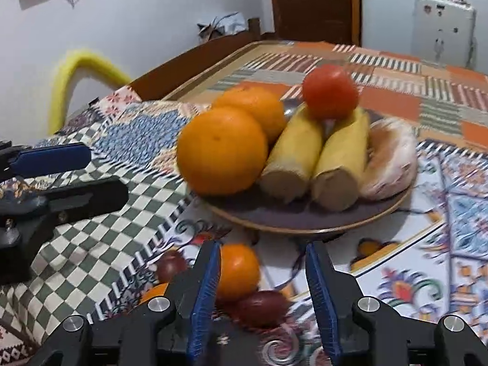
Prompt: If I nudge the big orange @ (223, 149) away from the red tomato @ (330, 92), which way does it travel in the photo, left or right?
Response: Left.

Prompt: With y measured upward from the image's bottom edge, which of the big orange @ (223, 149) or the red tomato @ (330, 92) comes first when sorting by y descending?
Response: The red tomato.

Prompt: If the big orange @ (223, 149) were pushed straight toward the red tomato @ (330, 92), which way would it move from the camera's view, left or right?
Response: Right.

